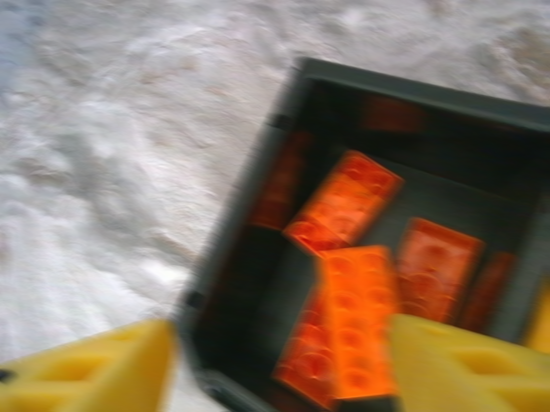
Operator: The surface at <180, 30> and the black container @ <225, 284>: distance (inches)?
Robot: 10.1
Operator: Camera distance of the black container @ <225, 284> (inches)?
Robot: 6.2
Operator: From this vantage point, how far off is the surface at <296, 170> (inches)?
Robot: 6.9
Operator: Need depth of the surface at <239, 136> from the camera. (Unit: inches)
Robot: 10.1
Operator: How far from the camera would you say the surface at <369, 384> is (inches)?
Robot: 5.6
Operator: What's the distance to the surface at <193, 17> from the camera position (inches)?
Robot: 12.0
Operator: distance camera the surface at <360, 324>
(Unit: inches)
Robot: 5.9
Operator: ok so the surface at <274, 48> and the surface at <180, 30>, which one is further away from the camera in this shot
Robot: surface at <180, 30>
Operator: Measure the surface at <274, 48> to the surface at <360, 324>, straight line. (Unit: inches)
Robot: 8.5
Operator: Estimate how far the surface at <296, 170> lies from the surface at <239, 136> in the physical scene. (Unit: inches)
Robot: 3.7
